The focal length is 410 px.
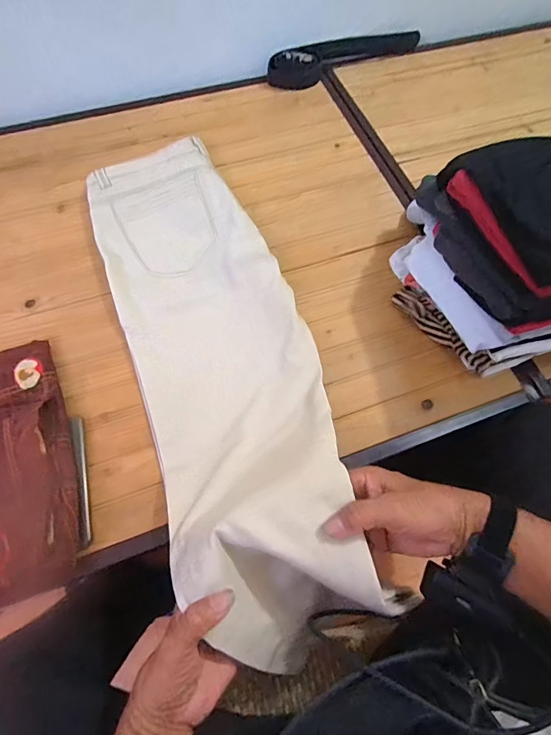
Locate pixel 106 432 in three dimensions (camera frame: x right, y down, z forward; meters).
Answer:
(-0.218, 0.084, 0.527)

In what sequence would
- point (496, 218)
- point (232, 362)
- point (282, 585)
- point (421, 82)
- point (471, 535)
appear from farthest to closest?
point (421, 82) → point (232, 362) → point (496, 218) → point (282, 585) → point (471, 535)

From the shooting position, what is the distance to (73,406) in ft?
1.756

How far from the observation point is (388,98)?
0.844 meters

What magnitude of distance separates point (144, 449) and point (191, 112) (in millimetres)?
655

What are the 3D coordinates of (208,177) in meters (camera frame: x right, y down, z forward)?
(-0.109, -0.310, 0.667)

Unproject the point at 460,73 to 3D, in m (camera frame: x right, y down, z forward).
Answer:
(0.395, -0.627, 0.874)

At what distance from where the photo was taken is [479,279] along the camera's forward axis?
49.7 centimetres

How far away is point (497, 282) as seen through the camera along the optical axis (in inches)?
18.72

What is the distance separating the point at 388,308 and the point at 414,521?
34.9cm

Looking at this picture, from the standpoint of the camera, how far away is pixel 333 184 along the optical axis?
724 mm

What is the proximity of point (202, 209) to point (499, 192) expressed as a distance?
0.419 meters

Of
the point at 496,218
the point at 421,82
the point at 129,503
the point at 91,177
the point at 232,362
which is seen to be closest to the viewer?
the point at 496,218

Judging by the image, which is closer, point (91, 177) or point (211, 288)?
point (211, 288)

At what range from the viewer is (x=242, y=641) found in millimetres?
364

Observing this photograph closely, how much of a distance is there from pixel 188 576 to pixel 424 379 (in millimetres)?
388

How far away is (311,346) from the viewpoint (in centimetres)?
55.6

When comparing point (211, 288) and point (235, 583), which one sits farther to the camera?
point (211, 288)

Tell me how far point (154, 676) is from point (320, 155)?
79.5 centimetres

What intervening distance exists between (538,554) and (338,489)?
0.536ft

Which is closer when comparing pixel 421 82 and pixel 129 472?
pixel 129 472

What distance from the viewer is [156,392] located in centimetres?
54.1

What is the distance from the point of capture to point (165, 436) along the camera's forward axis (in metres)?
0.516
